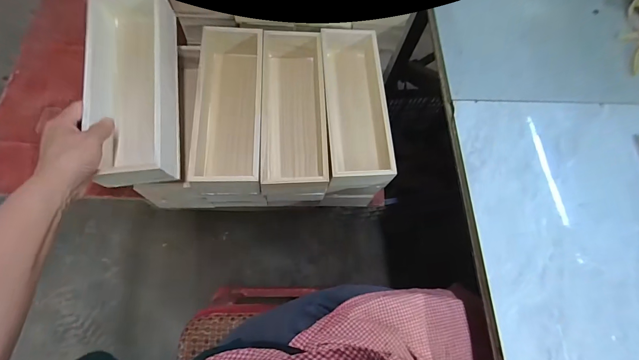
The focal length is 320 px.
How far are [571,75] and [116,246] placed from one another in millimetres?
1215

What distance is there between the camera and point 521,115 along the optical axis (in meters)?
0.503

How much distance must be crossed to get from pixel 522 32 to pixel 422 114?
1.453 feet

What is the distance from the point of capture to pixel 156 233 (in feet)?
3.357

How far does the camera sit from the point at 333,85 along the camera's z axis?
1.984ft

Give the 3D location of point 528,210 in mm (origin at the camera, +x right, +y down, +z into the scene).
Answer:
(287, 42, 445)

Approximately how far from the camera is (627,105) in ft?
1.699

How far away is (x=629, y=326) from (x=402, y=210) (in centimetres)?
66.2

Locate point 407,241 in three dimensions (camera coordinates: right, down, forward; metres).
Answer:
(0.278, 0.194, 1.027)

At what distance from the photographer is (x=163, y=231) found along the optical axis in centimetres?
102.4

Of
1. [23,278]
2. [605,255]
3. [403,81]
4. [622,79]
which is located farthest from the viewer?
[403,81]

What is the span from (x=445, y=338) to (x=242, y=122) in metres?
0.455

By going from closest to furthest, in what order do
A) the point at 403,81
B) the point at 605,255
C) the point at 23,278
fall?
the point at 23,278 < the point at 605,255 < the point at 403,81

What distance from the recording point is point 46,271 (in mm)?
965

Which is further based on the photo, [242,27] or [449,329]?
[242,27]

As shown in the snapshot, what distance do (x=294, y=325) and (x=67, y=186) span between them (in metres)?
0.295

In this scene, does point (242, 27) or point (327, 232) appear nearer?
point (242, 27)

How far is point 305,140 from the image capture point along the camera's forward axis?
1.852 ft

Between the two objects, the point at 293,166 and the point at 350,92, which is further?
the point at 350,92

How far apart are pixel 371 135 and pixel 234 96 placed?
0.828 ft

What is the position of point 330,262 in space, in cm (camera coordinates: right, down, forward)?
(3.6, 27.2, 107.2)

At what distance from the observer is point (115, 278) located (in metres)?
0.991

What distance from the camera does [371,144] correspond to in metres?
0.575
